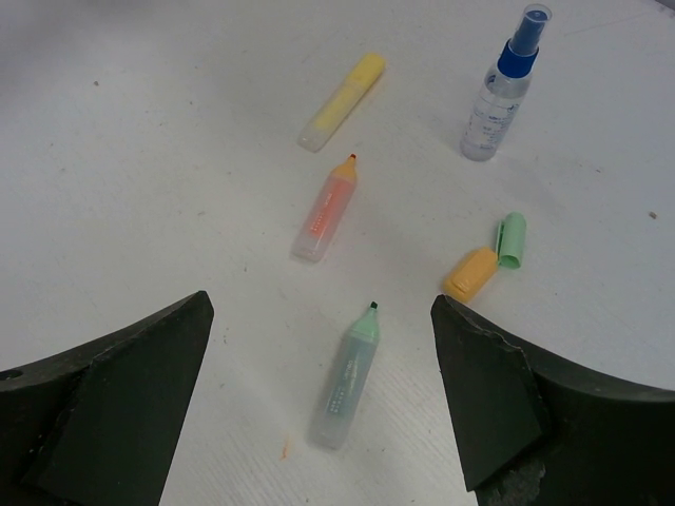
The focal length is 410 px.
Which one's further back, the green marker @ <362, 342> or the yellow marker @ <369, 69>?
yellow marker
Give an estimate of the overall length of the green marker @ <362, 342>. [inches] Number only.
4.1
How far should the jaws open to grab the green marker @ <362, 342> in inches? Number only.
0.8
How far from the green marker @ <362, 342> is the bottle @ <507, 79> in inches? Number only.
8.2
